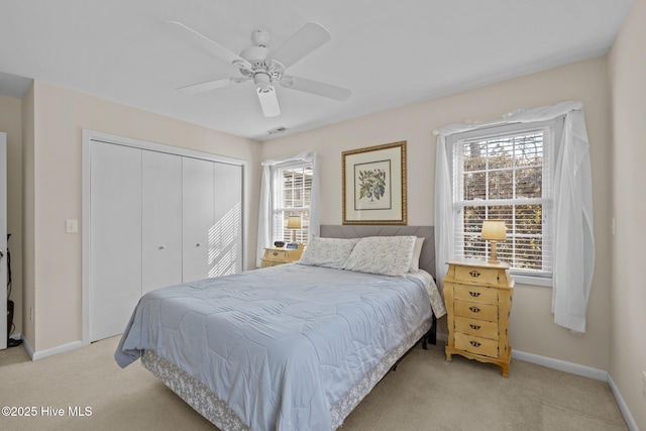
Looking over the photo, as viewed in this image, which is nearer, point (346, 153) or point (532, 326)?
point (532, 326)

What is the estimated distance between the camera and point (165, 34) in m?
2.08

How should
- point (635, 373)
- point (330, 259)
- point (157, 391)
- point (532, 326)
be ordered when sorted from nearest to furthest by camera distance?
point (635, 373)
point (157, 391)
point (532, 326)
point (330, 259)

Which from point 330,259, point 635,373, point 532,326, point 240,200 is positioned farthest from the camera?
point 240,200

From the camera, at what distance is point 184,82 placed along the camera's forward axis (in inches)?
110

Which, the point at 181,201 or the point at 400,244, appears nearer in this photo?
the point at 400,244

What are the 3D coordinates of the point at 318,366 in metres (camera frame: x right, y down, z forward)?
(-0.02, 0.70, 1.41)

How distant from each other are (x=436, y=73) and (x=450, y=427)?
2662mm

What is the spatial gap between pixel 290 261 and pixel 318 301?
207 centimetres

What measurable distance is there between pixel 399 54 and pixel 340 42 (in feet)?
1.60

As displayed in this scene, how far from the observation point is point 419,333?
2625mm

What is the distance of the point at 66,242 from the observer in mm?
2936

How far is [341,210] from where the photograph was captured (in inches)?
155

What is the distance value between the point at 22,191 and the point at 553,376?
5.23m

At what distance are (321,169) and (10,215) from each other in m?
3.41

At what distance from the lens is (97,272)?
3.17m

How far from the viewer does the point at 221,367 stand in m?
1.53

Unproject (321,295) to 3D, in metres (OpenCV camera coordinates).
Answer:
(-0.01, 0.57, 2.16)

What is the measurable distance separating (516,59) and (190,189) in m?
3.76

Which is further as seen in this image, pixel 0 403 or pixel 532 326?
pixel 532 326

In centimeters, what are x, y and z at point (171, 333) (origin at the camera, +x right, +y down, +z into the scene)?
(-95, 74, 189)

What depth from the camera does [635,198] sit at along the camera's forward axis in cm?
179

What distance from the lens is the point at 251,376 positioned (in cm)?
138
